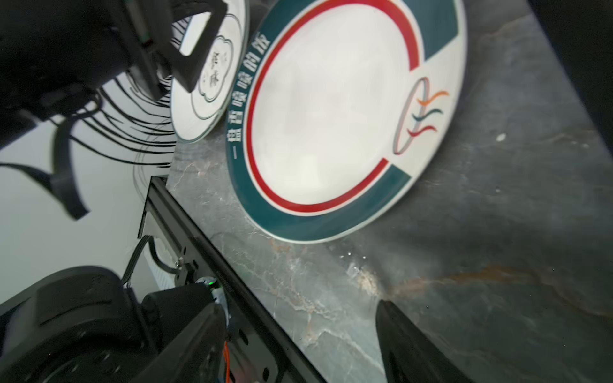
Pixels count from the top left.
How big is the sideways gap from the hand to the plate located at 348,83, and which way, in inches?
Roughly 1.3 in right for the plate located at 348,83.
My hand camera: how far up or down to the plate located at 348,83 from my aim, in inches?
Nudge it 3.3 in up.
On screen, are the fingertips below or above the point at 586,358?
In the photo, the fingertips are above the point at 586,358.
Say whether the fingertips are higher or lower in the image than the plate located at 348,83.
The fingertips are lower in the image.
